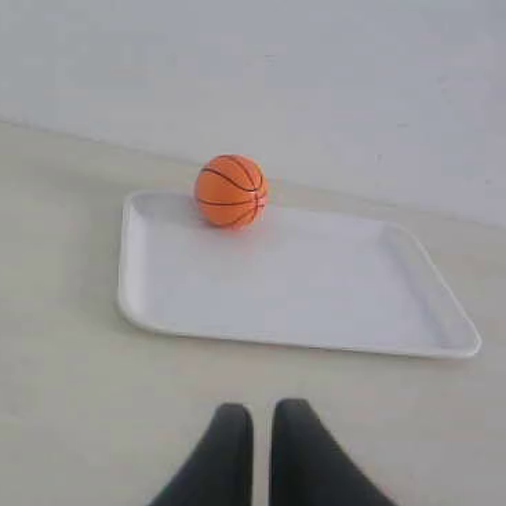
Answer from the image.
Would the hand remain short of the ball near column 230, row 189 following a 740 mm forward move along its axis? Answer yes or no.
no
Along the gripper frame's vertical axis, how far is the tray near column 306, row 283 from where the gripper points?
The up/down move of the end effector in its own frame that lines it up with the tray near column 306, row 283 is 99 mm down.
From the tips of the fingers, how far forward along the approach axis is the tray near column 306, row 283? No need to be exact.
Counting only the direction the gripper points, the tray near column 306, row 283 is ahead of the jaw tips by 392 mm.
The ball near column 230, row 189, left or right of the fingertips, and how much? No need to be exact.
Compared with the fingertips, the ball near column 230, row 189 sits off to the side by 26 mm to the left.
